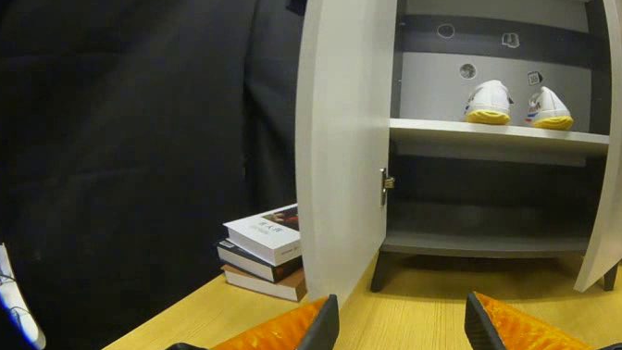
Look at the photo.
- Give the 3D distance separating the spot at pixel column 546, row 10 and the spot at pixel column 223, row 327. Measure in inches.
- 41.6 in
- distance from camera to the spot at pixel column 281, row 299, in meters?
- 0.525 m
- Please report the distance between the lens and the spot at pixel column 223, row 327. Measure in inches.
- 17.1 in
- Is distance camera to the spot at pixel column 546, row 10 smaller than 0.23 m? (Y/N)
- N
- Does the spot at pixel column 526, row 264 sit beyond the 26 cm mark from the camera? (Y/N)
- Y
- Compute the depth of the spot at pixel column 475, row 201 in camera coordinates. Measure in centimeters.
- 62.9 cm
